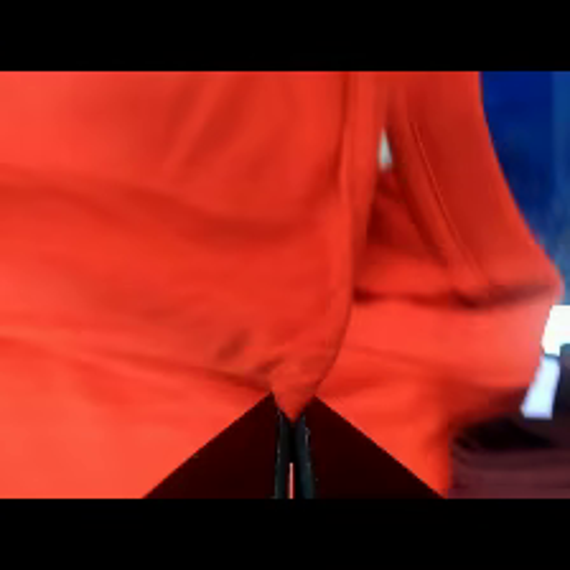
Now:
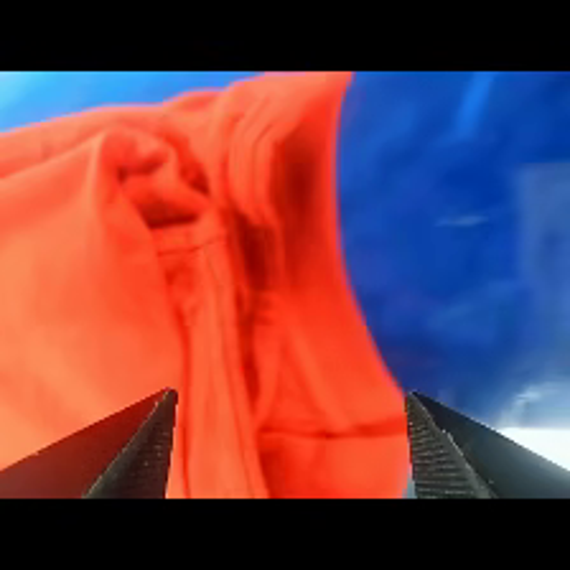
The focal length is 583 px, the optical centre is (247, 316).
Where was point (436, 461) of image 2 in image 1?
on the gripper
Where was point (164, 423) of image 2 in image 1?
on the gripper
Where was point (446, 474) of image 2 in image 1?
on the gripper
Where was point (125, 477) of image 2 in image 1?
on the gripper
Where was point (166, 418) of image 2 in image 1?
on the gripper
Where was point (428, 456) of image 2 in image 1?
on the gripper
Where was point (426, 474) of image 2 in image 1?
on the gripper
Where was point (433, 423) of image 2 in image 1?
on the gripper
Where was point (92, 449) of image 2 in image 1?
on the gripper
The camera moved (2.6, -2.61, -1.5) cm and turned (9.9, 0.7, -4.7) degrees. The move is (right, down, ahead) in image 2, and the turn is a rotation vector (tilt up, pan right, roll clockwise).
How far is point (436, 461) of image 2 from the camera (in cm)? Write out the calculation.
Same point in image 1: it moves with the camera, so can't triangulate
Depth ≈ 14.1 cm
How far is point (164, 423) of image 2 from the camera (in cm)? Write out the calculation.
Same point in image 1: it moves with the camera, so can't triangulate
Depth ≈ 15.3 cm
